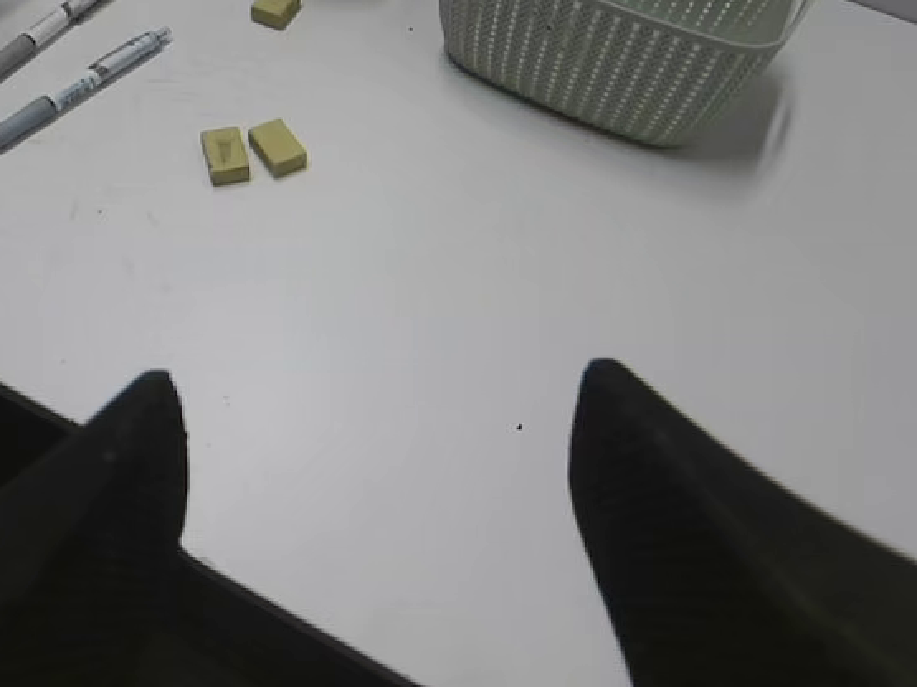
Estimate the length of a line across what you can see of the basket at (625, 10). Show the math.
Actual size ≈ 20.1 cm
Opposite edges: (441, 19), (798, 19)
Apparent size = 798 − 441 = 357 px
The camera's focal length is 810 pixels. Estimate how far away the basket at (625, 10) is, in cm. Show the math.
Depth = focal length × actual size / apparent size = 810 × 20.1 / 357 = 45.6 cm
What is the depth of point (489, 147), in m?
0.488
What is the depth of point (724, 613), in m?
0.076
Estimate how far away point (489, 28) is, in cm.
48.4
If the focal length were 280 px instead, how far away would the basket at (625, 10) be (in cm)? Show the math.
Depth = focal length × actual size / apparent size = 280 × 20.1 / 357 = 15.8 cm
